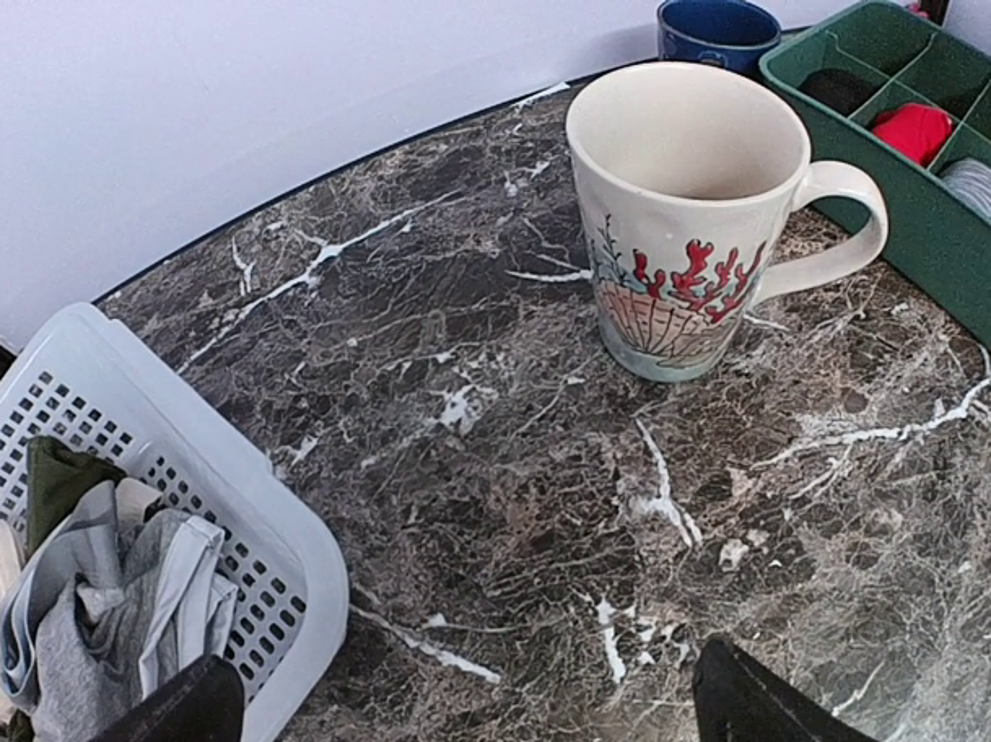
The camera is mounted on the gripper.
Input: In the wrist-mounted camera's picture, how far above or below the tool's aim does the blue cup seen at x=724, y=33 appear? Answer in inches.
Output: 7.9 inches up.
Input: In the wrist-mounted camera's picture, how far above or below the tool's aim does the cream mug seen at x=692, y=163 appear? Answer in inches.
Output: 3.6 inches up.
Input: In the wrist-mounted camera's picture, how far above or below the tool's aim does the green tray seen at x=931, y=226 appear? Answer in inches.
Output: 3.2 inches up.
